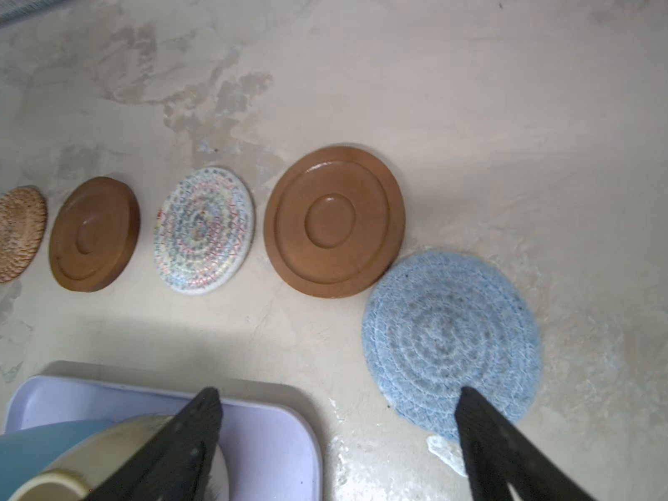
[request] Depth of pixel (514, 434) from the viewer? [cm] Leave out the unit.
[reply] 7.2
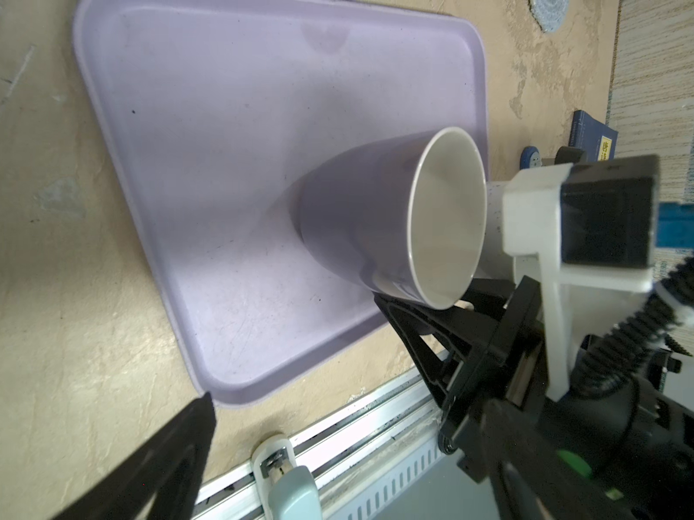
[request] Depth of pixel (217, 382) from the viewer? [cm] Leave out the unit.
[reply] 18.5
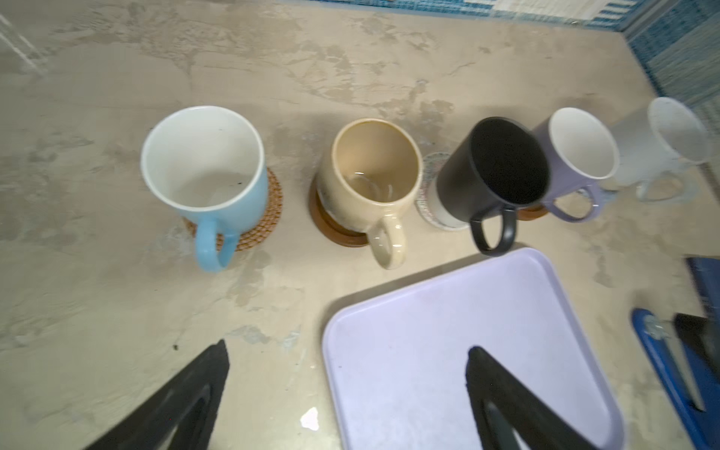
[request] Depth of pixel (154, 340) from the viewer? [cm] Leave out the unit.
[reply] 23.6
